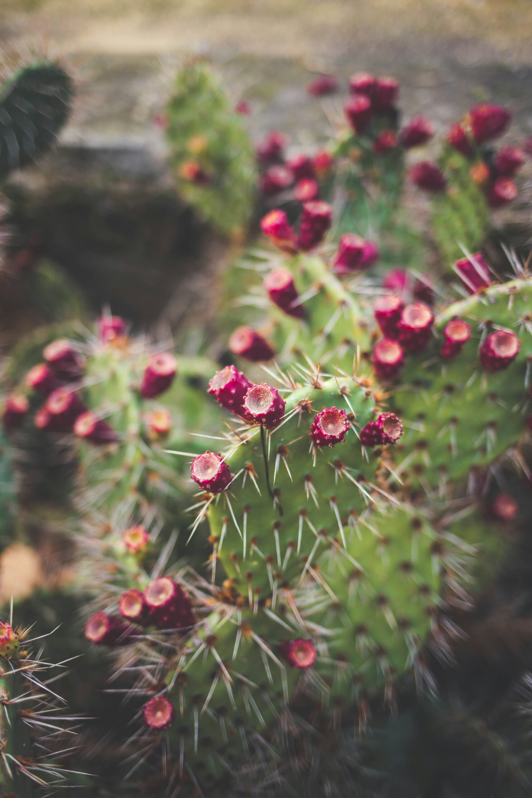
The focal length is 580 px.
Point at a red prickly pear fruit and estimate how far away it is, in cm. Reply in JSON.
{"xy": [168, 604], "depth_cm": 40.8}
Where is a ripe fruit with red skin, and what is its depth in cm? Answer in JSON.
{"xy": [230, 389], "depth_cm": 37.7}
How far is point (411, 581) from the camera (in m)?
0.50
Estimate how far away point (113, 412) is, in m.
0.56
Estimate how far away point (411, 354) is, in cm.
48.0
